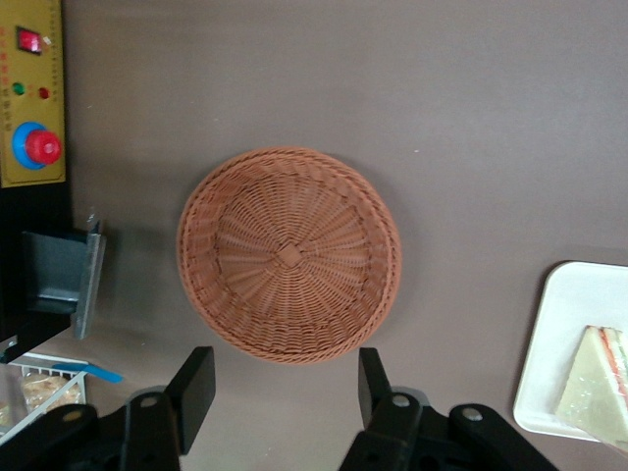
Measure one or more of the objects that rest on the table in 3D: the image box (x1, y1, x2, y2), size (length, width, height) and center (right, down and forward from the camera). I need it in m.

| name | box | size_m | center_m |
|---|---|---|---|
| round wicker basket | [178, 147, 401, 363] | [0.284, 0.281, 0.061] | [-0.034, 0.029, 0.513] |

